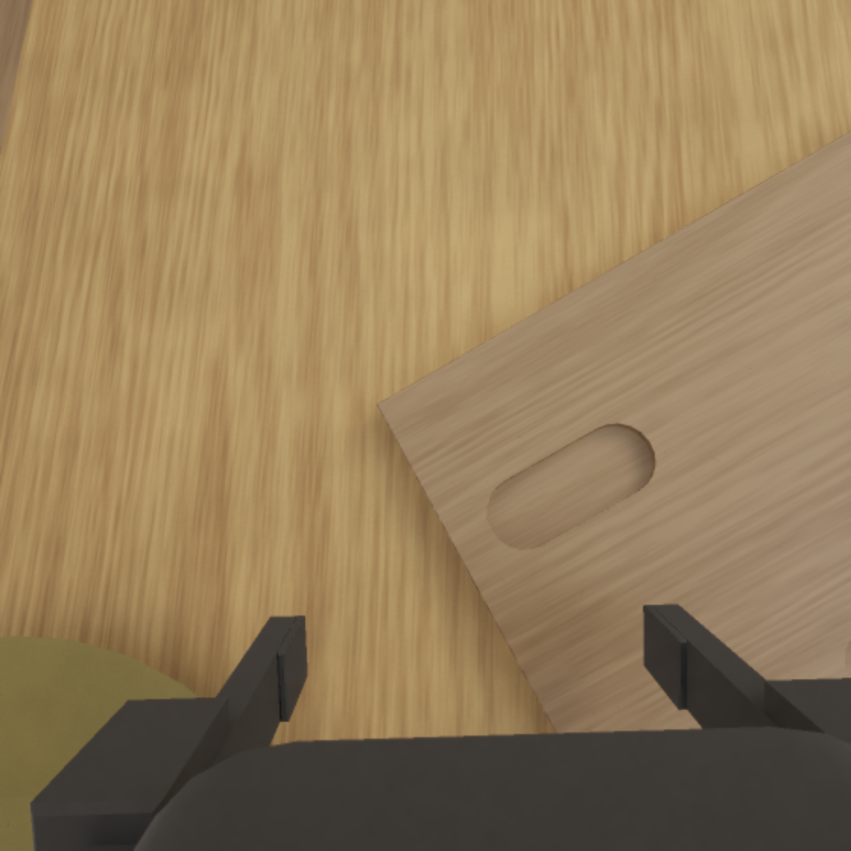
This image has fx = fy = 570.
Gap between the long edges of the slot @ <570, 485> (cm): 2
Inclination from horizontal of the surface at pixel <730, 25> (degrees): 0
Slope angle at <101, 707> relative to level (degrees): 8
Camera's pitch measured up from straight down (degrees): 15
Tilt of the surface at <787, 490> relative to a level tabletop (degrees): 0
